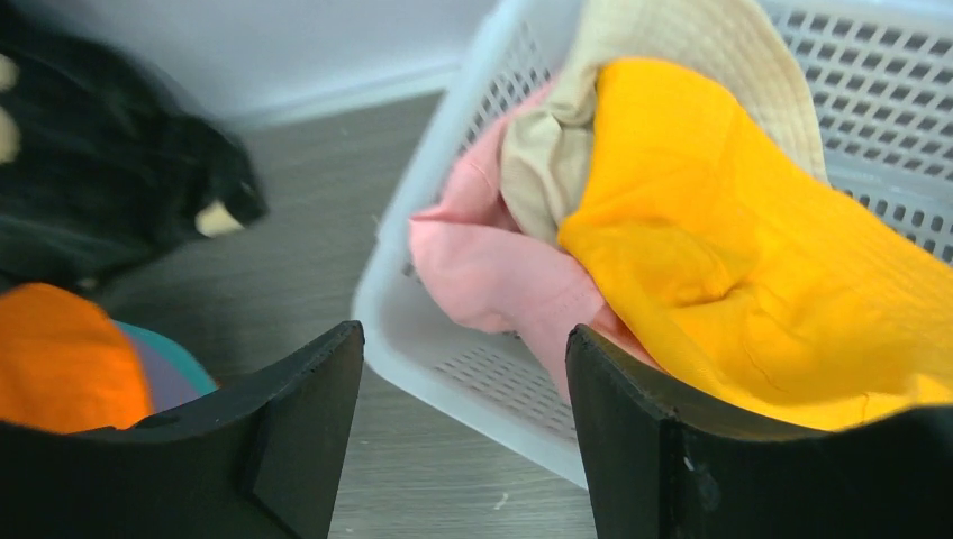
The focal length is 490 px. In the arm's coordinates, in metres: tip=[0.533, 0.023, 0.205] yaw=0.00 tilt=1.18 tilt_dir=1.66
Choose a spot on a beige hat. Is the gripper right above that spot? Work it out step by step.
Beige hat: pixel (716, 36)
Going straight down, the gripper lands at: (517, 374)
Offset right in the image: about 0.119 m
Offset up in the image: about 0.171 m
Image right, in the arm's axes = (cos(yaw), sin(yaw)) = (cos(0.00), sin(0.00)) = (1.000, 0.000)
Image up, in the arm's axes = (-sin(yaw), cos(yaw)) = (0.000, 1.000)
Move = offset right * image right + offset up * image up = 0.119 * (1.000, 0.000) + 0.171 * (0.000, 1.000) = (0.119, 0.171) m
Target = tip + move = (0.533, 0.023) + (0.119, 0.171) = (0.652, 0.194) m
Distance to move = sqrt(0.119^2 + 0.171^2) = 0.208 m
Lined up (within 0.02 m)? 0.208 >= 0.02, so no
